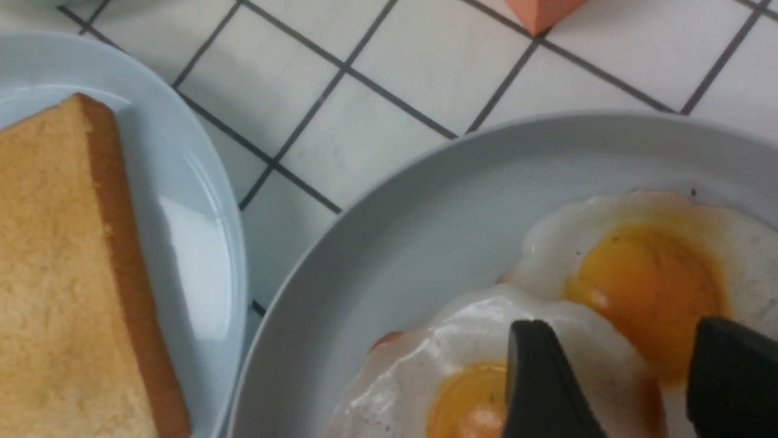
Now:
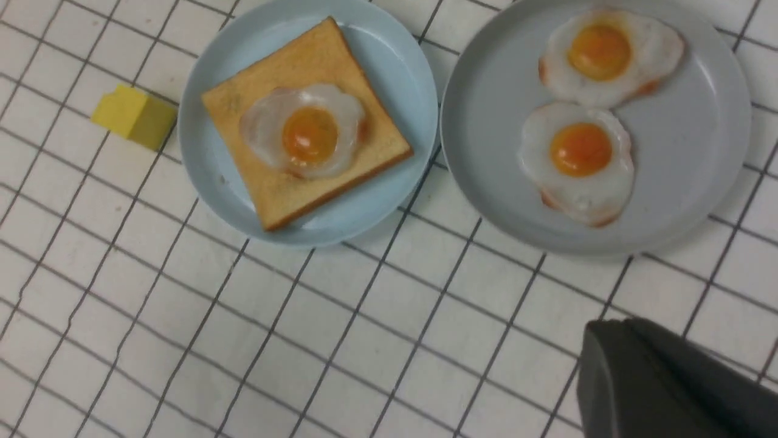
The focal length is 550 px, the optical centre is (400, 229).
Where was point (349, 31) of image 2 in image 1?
[134, 121]
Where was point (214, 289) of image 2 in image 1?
out of view
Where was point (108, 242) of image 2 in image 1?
out of view
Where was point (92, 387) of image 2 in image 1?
out of view
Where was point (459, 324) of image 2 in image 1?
out of view
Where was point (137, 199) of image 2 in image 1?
out of view
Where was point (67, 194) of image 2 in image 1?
out of view
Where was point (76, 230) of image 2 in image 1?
out of view
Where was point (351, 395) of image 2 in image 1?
out of view
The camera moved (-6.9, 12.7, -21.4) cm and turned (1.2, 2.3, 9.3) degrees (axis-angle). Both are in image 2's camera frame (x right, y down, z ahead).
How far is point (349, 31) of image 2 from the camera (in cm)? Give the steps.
Same point in image 1: (134, 121)
Lens distortion: small
Corrected for the turn = (134, 121) rotated by (-1.2, -2.3, -9.3) degrees = (94, 178)
Shift in x = 94 - 349 = -255 px
Pixels from centre = 94 - 400 = -306 px
Depth = (focal length * move right - pixels from centre * move ahead) / shift = (550 * (-6.9) - (-306) * (-21.4)) / (-255) = (-3795 - 6548.4) / (-255) = -10343.4 / (-255) = 40.6 cm
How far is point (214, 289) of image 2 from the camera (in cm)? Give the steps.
Same point in image 1: out of view, so can't triangulate
Estimated depth: about 40.2 cm
